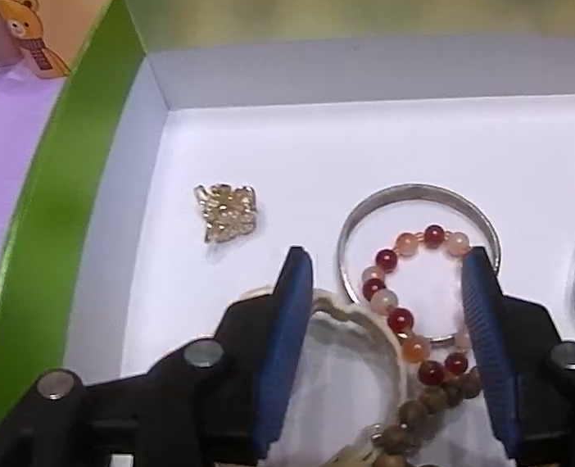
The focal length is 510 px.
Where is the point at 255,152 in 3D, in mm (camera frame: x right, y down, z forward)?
(-13, -34, 210)

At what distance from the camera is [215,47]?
0.627 feet

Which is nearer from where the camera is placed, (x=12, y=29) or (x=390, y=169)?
(x=390, y=169)

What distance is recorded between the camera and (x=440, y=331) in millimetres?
165

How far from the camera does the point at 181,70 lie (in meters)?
0.204

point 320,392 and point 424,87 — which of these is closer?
point 320,392

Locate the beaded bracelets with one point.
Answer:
(426, 292)

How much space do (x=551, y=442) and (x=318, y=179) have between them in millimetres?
149

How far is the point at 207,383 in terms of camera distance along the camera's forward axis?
0.080 meters

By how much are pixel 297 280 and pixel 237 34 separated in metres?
0.117

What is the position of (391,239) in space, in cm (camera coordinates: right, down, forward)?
(3.8, 0.3, 18.4)

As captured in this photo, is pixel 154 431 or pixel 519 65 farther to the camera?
pixel 519 65

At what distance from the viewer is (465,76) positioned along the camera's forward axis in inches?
7.74

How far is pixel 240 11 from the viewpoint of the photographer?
175 millimetres

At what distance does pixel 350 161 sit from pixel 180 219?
2.88 inches

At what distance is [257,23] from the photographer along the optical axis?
179 mm

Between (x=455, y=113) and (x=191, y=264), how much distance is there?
128 millimetres

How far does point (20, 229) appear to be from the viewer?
0.123 metres
